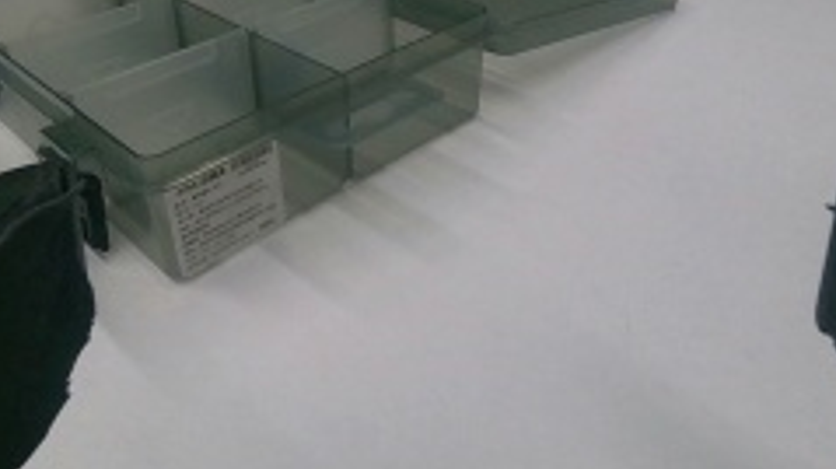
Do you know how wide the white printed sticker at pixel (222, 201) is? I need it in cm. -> Around 3.3 centimetres across.
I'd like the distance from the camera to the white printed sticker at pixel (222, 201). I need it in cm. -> 20.4 centimetres from the camera.
